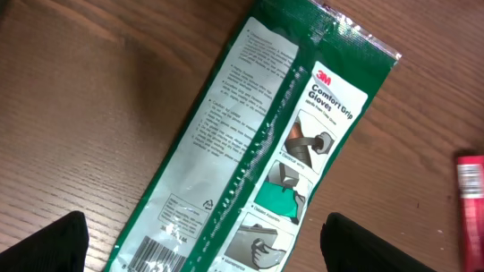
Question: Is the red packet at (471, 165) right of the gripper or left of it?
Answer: It's right for the red packet at (471, 165).

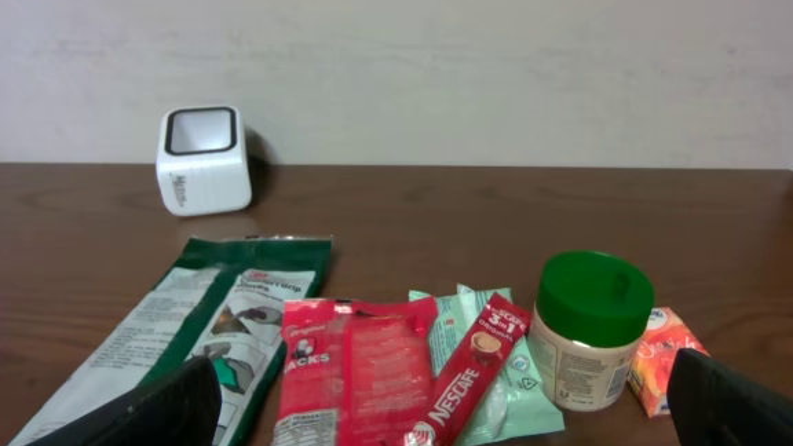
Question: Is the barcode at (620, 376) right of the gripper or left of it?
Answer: It's right for the barcode at (620, 376).

